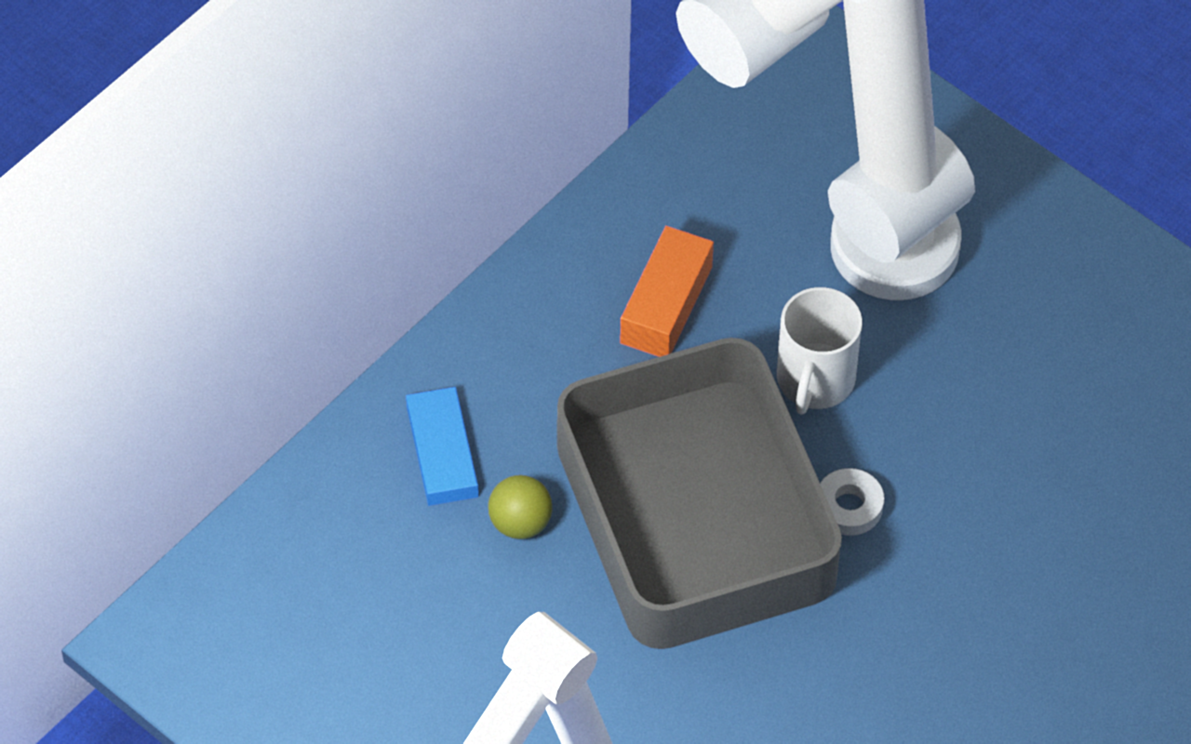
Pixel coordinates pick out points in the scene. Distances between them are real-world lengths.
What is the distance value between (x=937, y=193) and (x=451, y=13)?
63.6 cm

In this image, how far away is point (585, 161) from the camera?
17.416 ft

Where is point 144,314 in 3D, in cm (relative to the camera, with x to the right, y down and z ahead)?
(-49.1, -6.2, 461.0)

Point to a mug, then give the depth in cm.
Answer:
(818, 348), 453.3 cm

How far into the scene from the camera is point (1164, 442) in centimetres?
447.7

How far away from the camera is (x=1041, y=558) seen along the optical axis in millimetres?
4399

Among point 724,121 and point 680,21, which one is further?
point 724,121

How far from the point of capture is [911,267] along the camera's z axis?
14.940ft

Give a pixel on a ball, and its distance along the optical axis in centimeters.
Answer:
(520, 507), 435.5 centimeters

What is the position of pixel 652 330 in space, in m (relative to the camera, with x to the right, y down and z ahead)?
(0.061, -0.044, 4.493)

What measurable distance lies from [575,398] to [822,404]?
267 mm

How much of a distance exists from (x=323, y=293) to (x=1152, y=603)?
110.4 cm

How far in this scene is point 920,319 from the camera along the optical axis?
4.559 metres

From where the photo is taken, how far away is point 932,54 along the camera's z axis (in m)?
5.603

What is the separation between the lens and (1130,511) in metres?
4.430

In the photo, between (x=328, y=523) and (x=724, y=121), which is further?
(x=724, y=121)

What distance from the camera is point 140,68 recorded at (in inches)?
169.78

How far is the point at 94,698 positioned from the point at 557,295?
34.85 inches
